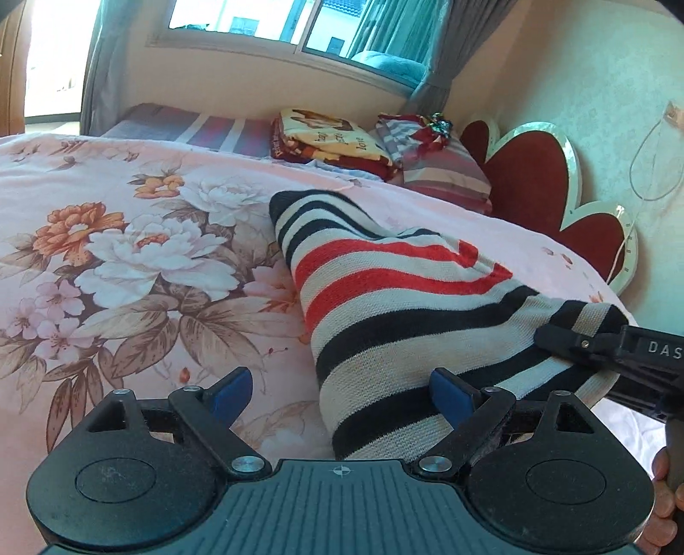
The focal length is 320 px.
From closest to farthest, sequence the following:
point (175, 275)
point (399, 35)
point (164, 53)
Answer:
1. point (175, 275)
2. point (164, 53)
3. point (399, 35)

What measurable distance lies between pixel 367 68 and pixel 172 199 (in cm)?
175.9

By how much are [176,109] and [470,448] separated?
187.7 centimetres

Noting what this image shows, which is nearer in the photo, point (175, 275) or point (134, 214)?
point (175, 275)

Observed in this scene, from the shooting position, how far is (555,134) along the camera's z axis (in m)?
1.102

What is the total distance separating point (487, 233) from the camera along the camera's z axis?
1.710 ft

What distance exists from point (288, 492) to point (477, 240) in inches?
19.75

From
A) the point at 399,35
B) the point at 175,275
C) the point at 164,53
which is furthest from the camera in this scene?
the point at 399,35

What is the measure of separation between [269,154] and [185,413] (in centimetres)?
130.9

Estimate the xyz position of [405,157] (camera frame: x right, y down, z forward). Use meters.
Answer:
(0.270, -0.591, 1.267)

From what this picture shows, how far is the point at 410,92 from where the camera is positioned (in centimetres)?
162.1

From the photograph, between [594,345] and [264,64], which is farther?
[264,64]

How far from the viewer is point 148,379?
166 millimetres

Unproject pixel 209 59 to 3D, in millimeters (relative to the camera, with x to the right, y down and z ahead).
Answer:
(-706, -1249, 1242)

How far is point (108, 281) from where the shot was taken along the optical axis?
20.0 centimetres

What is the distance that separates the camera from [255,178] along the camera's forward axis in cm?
37.7

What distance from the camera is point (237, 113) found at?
4.836ft

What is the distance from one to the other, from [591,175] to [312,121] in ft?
4.330

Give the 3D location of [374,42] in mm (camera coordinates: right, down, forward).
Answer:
(297, -2363, 2285)

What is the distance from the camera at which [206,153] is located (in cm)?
38.1

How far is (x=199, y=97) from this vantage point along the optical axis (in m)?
1.360

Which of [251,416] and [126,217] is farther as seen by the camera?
[126,217]

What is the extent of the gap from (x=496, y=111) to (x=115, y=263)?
2.083 meters
